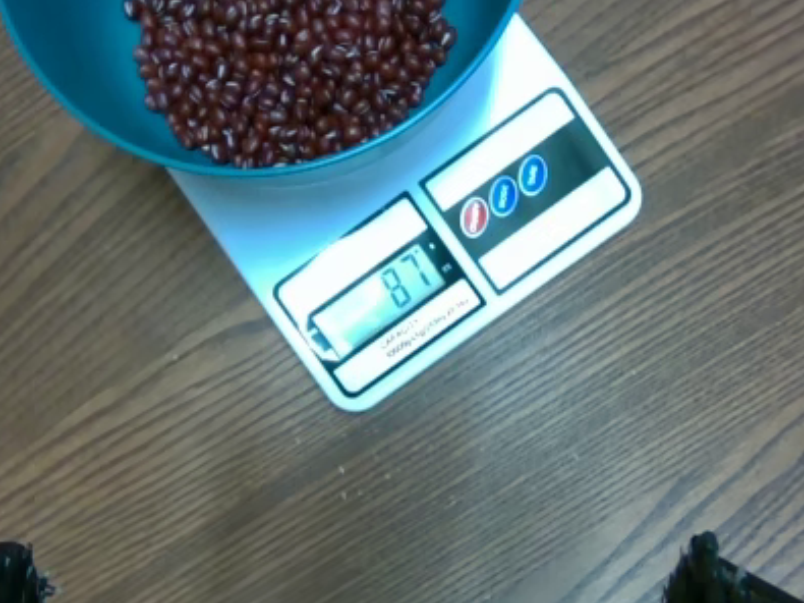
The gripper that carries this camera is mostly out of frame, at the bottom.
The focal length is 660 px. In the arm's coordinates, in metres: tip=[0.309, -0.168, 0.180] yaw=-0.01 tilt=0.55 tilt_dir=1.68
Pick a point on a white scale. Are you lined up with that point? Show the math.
White scale: at (389, 247)
Spot straight below the gripper: (392, 466)
Gap right in the picture ≈ -0.001 m
Gap up in the picture ≈ 0.088 m
Picture right, in the arm's axes = (cos(yaw), sin(yaw)) = (cos(-0.01), sin(-0.01)) = (1.000, -0.010)
Picture up, in the arm's axes = (-sin(yaw), cos(yaw)) = (0.010, 1.000)
Move = gap right · picture right + gap up · picture up = -0.001 · (1.000, -0.010) + 0.088 · (0.010, 1.000) = (0.000, 0.088) m
Goal = tip + move = (0.309, -0.168) + (0.000, 0.088) = (0.309, -0.080) m
Distance to move = √(0.000² + 0.088²) = 0.088 m
Lined up (within 0.02 m)? 0.088 ≥ 0.02, so no
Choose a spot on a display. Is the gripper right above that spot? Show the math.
Display: at (408, 282)
Spot straight below the gripper: (392, 466)
Gap right in the picture ≈ 0.006 m
Gap up in the picture ≈ 0.075 m
Picture right, in the arm's axes = (cos(yaw), sin(yaw)) = (cos(-0.01), sin(-0.01)) = (1.000, -0.010)
Picture up, in the arm's axes = (-sin(yaw), cos(yaw)) = (0.010, 1.000)
Move = gap right · picture right + gap up · picture up = 0.006 · (1.000, -0.010) + 0.075 · (0.010, 1.000) = (0.007, 0.075) m
Goal = tip + move = (0.309, -0.168) + (0.007, 0.075) = (0.316, -0.093) m
Distance to move = √(0.007² + 0.075²) = 0.075 m
Lined up (within 0.02 m)? 0.075 ≥ 0.02, so no
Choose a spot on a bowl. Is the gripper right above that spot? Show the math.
Bowl: at (72, 31)
Spot straight below the gripper: (392, 466)
Gap right in the picture ≈ -0.110 m
Gap up in the picture ≈ 0.152 m
Picture right, in the arm's axes = (cos(yaw), sin(yaw)) = (cos(-0.01), sin(-0.01)) = (1.000, -0.010)
Picture up, in the arm's axes = (-sin(yaw), cos(yaw)) = (0.010, 1.000)
Move = gap right · picture right + gap up · picture up = -0.110 · (1.000, -0.010) + 0.152 · (0.010, 1.000) = (-0.108, 0.153) m
Goal = tip + move = (0.309, -0.168) + (-0.108, 0.153) = (0.201, -0.015) m
Distance to move = √((-0.108)² + 0.153²) = 0.187 m
Lined up (within 0.02 m)? 0.187 ≥ 0.02, so no
